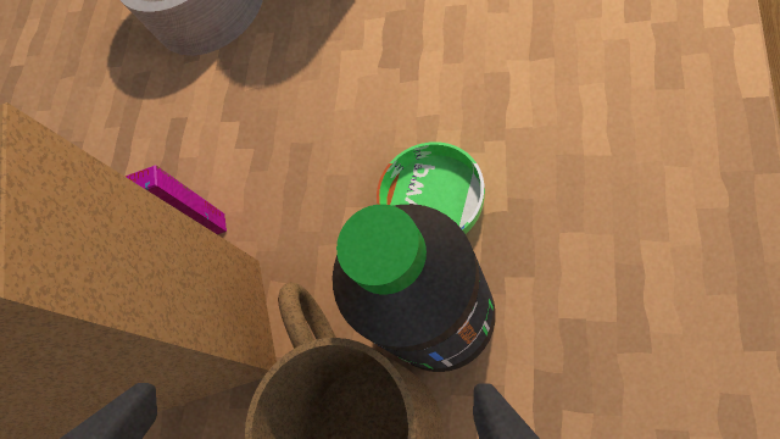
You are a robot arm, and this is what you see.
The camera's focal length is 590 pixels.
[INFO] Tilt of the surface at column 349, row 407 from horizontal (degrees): 0 deg
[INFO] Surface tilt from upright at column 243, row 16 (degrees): 0 deg
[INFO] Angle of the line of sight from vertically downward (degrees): 26 deg
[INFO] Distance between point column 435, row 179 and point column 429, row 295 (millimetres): 133 mm
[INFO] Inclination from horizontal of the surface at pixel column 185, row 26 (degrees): 90 deg
